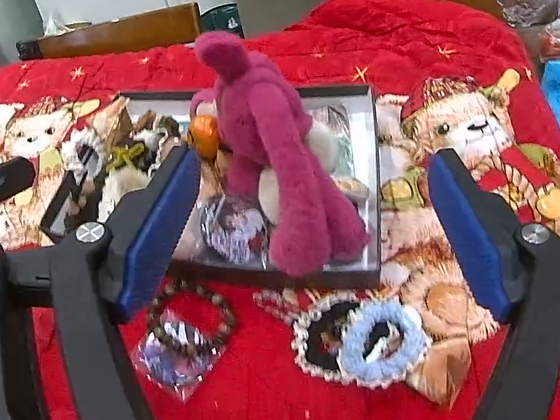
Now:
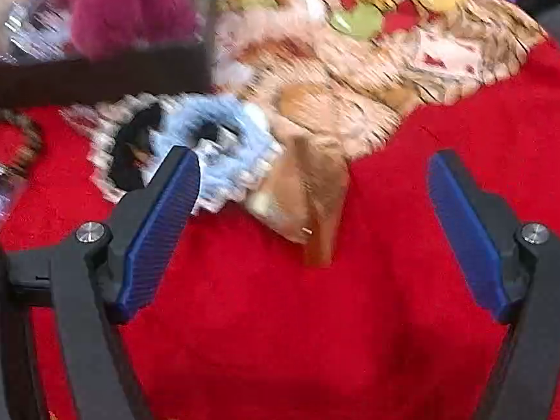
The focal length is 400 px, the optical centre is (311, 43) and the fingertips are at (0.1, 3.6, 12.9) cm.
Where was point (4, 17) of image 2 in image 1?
[198, 222]
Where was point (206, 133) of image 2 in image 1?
[379, 331]
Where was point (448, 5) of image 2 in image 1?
[558, 214]
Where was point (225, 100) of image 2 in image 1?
[391, 305]
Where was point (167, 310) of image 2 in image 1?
out of view
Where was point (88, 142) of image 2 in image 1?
[280, 325]
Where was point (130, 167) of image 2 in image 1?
[322, 350]
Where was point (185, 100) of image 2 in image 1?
[364, 308]
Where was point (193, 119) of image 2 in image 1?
[372, 324]
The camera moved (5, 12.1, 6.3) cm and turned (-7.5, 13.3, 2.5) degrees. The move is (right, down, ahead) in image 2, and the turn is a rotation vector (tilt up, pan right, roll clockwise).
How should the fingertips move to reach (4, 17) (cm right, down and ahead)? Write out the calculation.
Match in image 1: (198, 222)
Lens distortion: too large to triangulate
Depth by eye ≈ 19.4 cm
Right of the camera ≈ -19.1 cm
Down from the camera ≈ -1.6 cm
From the fingertips = (right, down, depth) − fingertips = (-19.1, -1.6, 19.4) − (0.1, 3.6, 12.9) = (-19.2, -5.2, 6.5) cm
Would closing now pinch that exact spot? no
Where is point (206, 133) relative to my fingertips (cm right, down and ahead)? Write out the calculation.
Match in image 1: (379, 331)
Lens distortion: too large to triangulate
Depth by eye ≈ 18.0 cm
Right of the camera ≈ -4.9 cm
Down from the camera ≈ 4.2 cm
From the fingertips = (right, down, depth) − fingertips = (-4.9, 4.2, 18.0) − (0.1, 3.6, 12.9) = (-5.0, 0.6, 5.1) cm
Would closing now pinch that exact spot? no
